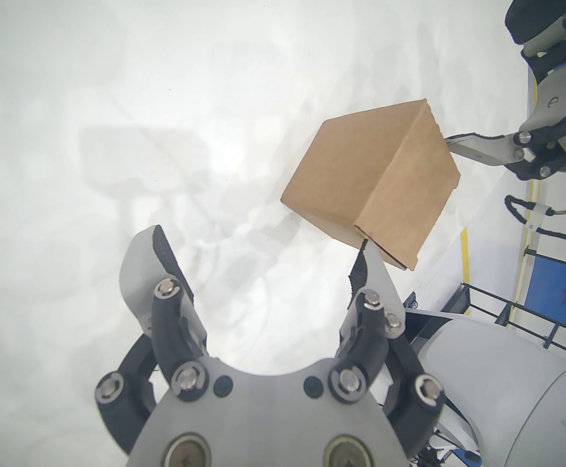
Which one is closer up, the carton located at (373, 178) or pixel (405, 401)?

Pixel (405, 401)

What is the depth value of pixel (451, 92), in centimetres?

24.5 centimetres

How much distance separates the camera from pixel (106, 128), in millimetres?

112 millimetres

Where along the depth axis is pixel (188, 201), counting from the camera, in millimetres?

144 millimetres

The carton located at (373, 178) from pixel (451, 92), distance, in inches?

10.3 inches

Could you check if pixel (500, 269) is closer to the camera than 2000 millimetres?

No

